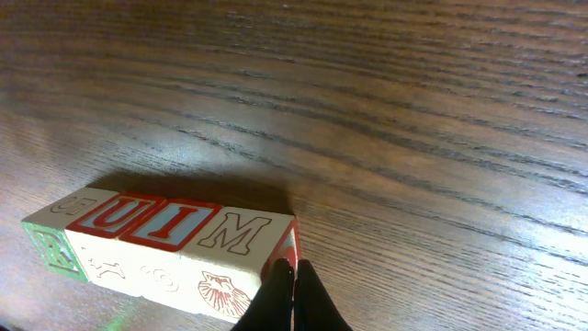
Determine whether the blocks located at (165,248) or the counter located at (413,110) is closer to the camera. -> Comparing the blocks located at (165,248) and the counter located at (413,110), the smaller distance from the camera belongs to the counter.
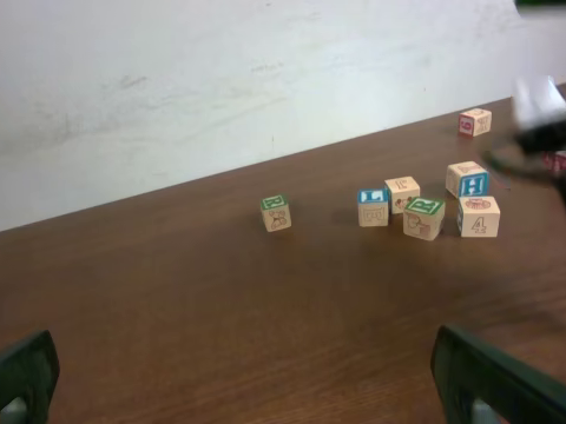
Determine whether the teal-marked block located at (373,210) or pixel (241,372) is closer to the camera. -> Comparing the teal-marked block located at (373,210) and pixel (241,372), the smaller distance from the camera belongs to pixel (241,372).
